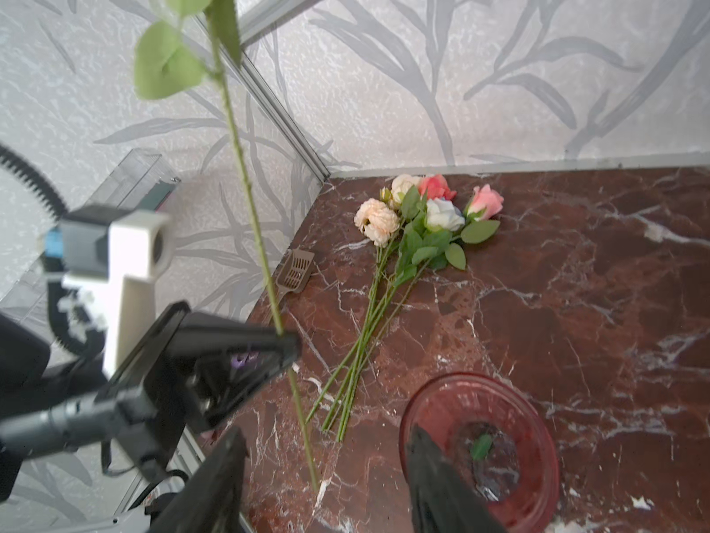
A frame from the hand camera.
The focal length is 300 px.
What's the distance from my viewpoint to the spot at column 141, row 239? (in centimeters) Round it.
Roughly 14 cm.

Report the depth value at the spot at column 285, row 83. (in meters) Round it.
0.69 m from the camera.

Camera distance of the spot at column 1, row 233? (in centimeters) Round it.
Estimated at 43 cm.

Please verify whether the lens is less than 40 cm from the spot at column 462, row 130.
no

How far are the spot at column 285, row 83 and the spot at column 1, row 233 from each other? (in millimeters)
Somewhere around 608 mm.

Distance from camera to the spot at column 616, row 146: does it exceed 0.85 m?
no

